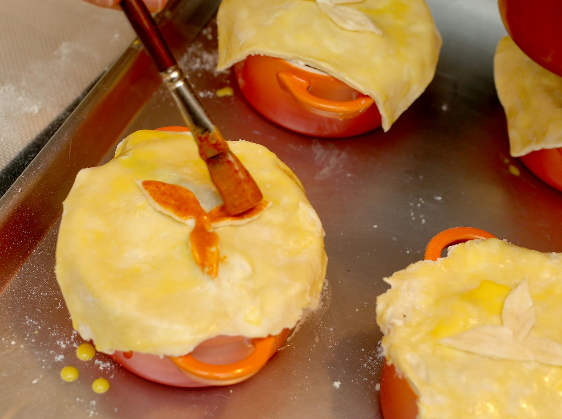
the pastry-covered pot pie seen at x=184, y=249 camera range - 38 centimetres
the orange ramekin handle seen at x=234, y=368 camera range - 37 centimetres
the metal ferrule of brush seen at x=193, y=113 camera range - 38 centimetres
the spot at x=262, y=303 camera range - 38 centimetres
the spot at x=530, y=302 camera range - 39 centimetres
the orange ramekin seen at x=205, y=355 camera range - 38 centimetres
